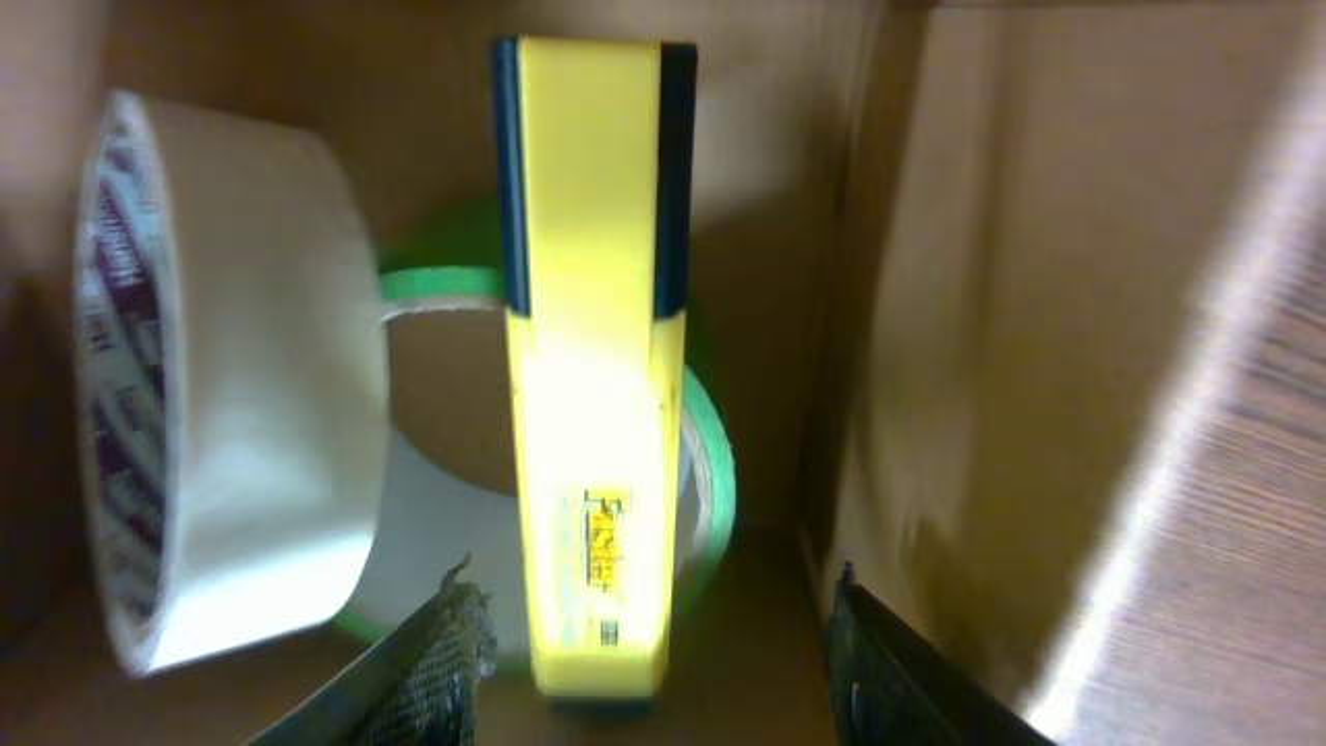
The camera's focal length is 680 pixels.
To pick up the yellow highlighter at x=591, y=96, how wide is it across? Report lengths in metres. Probably around 0.023 metres.
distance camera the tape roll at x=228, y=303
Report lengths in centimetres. Approximately 8.1 centimetres.
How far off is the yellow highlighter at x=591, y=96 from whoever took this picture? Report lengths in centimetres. 7.1 centimetres, roughly.
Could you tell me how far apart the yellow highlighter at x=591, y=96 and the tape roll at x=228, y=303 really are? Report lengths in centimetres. Looks like 5.1 centimetres.
